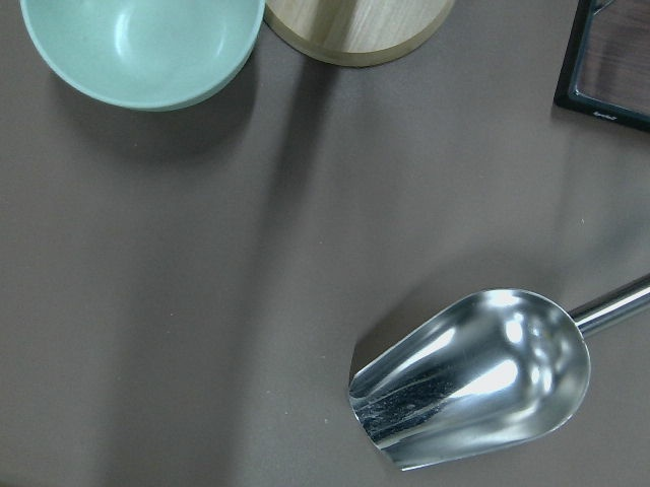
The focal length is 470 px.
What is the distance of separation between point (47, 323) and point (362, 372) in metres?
0.211

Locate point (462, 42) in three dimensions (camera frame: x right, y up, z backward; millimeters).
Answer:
(95, 139, -326)

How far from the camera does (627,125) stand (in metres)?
0.328

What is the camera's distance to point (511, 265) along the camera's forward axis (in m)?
0.325

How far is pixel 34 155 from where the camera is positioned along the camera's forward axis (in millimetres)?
312

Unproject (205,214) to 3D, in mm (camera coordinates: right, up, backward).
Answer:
(-81, 19, -317)

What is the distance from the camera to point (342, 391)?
319 millimetres

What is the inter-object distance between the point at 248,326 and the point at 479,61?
9.55 inches

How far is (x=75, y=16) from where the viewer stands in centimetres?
28.7

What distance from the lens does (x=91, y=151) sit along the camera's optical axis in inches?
12.36

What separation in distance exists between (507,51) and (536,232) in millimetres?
128

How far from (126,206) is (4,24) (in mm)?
147

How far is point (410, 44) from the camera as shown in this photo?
0.318 meters

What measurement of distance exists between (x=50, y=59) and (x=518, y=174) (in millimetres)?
299

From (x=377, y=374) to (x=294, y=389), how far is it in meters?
0.057

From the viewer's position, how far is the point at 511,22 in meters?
0.328

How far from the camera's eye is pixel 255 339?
1.040 feet

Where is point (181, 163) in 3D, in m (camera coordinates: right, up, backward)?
(-0.098, 0.053, -0.316)
